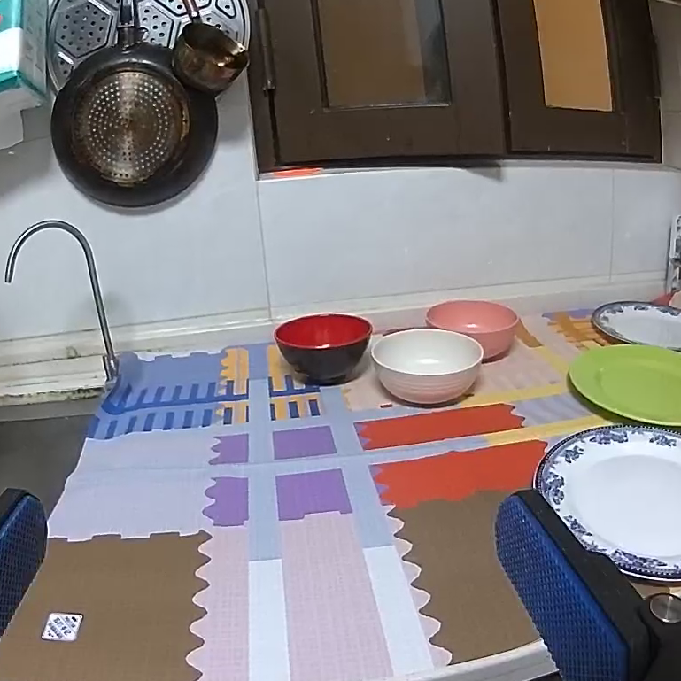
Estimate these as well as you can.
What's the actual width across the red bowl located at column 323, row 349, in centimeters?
~9.9 cm
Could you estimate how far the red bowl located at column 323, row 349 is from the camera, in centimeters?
~59.9 cm
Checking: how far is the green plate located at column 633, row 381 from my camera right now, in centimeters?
~54.3 cm
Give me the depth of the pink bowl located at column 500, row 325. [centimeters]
~68.5 cm
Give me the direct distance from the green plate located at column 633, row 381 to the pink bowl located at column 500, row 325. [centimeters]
~20.0 cm
